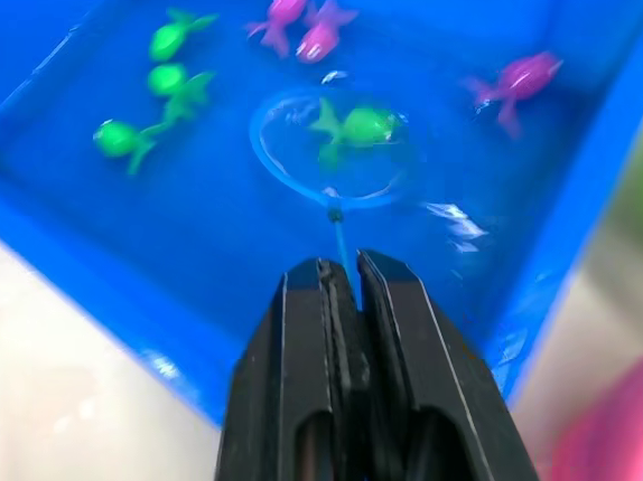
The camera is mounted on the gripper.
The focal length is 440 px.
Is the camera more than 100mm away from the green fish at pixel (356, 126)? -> yes
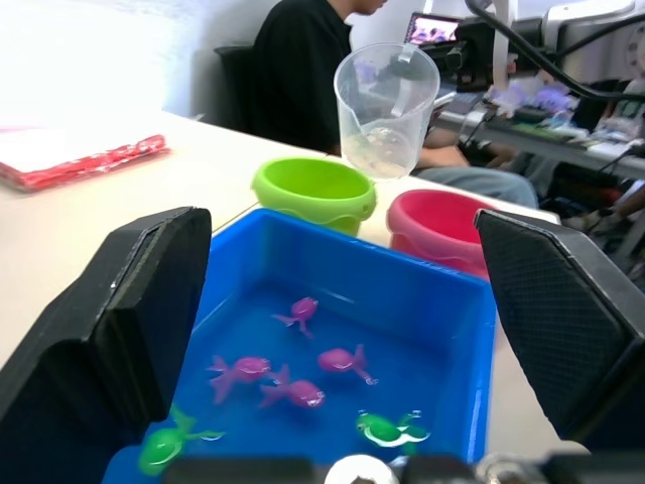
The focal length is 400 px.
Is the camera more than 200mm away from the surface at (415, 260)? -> yes
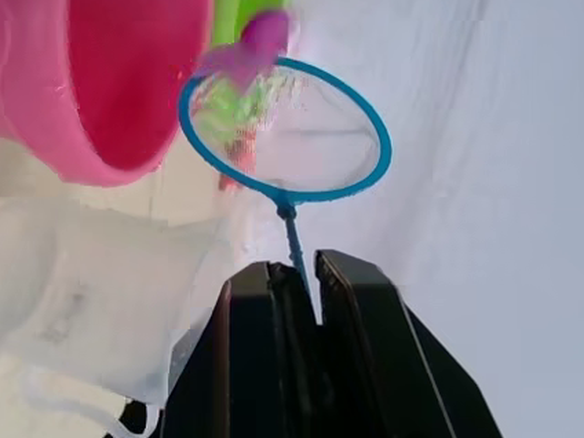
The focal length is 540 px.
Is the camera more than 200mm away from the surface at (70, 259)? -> yes
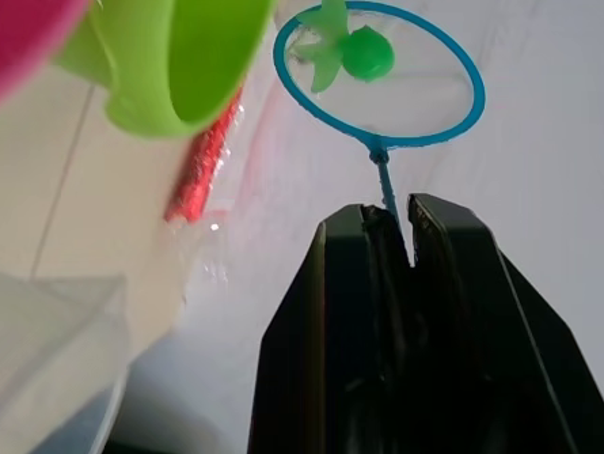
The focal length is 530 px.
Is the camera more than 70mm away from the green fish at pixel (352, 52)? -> yes
